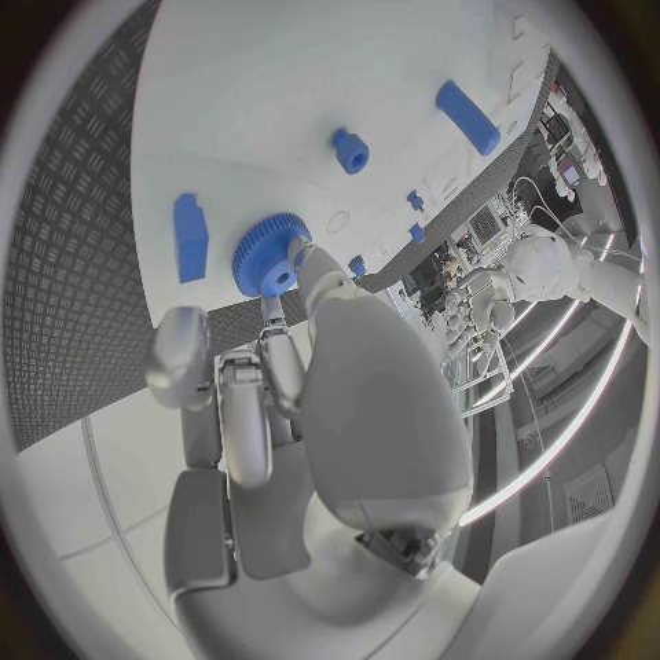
Need the closer of the surface at [453, 176] and the gear seen at [268, 253] to the camera. the gear seen at [268, 253]
In this image, is the surface at [211, 220] over 0.04 m away from the camera? Yes.
Find which of the surface at [428, 150] and the surface at [455, 157] lies farther from the camera. It would be the surface at [455, 157].
Quick one: depth of the surface at [283, 239]? Close to 0.112 m.
I want to know how far the surface at [385, 198] is from the camera. The surface at [385, 198] sits about 0.155 m away.
Tell me the distance between the camera and the surface at [406, 180]. That's 0.145 m.
